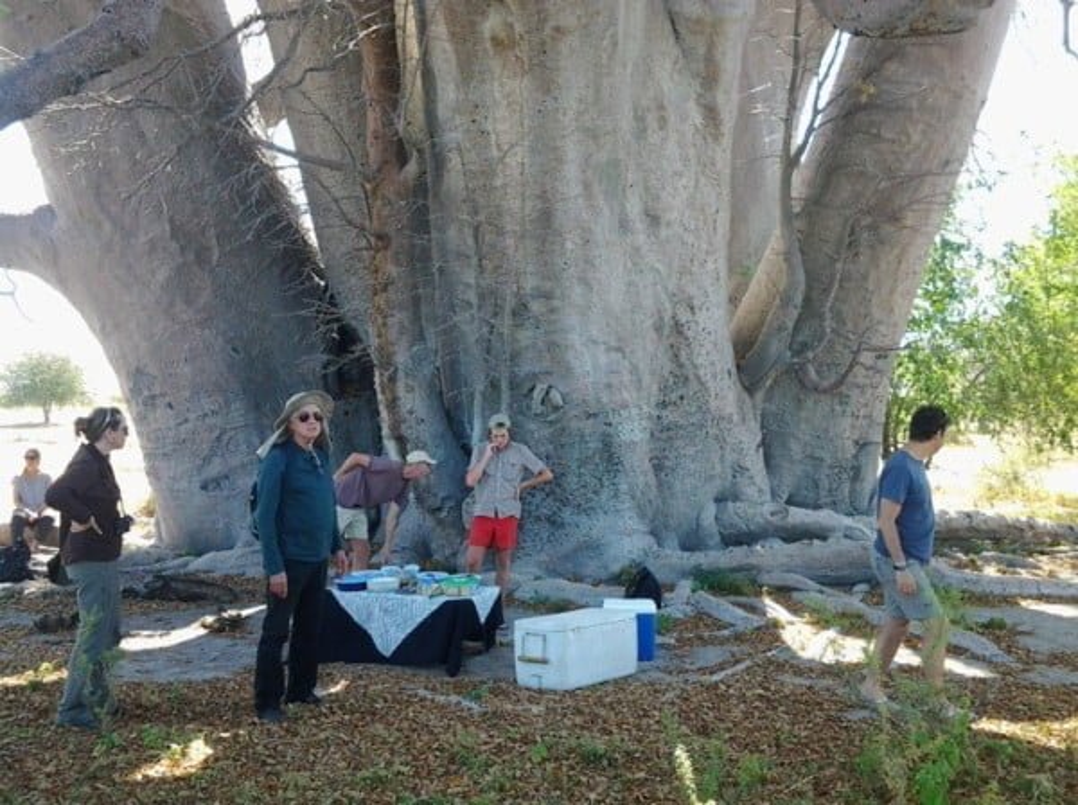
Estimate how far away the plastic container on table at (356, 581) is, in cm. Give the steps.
Edge pixels: (333, 581), (374, 576)
True span: about 25.2 cm
Span in pixels = sqrt((374 - 333)^2 + (581 - 576)^2) = 41 px
Focal length: about 1270 px
Distance from the camera = focal length * true span / span in pixels = 1270 * 25.2 / 41 = 780.6 cm
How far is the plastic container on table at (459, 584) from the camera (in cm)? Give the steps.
Edge pixels: (439, 585), (479, 585)
True span: about 23.8 cm
Span in pixels = 479 - 439 = 40 px
Distance from the camera = focal length * true span / span in pixels = 1270 * 23.8 / 40 = 755.6 cm
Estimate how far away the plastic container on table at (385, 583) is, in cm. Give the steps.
Edge pixels: (366, 584), (400, 584)
True span: about 20.2 cm
Span in pixels = 400 - 366 = 34 px
Distance from the camera = focal length * true span / span in pixels = 1270 * 20.2 / 34 = 754.5 cm
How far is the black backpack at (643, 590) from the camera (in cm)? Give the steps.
Edge pixels: (625, 587), (662, 600)
True span: about 26.8 cm
Span in pixels = sqrt((662 - 625)^2 + (600 - 587)^2) = 39 px
Distance from the camera = focal length * true span / span in pixels = 1270 * 26.8 / 39 = 872.7 cm
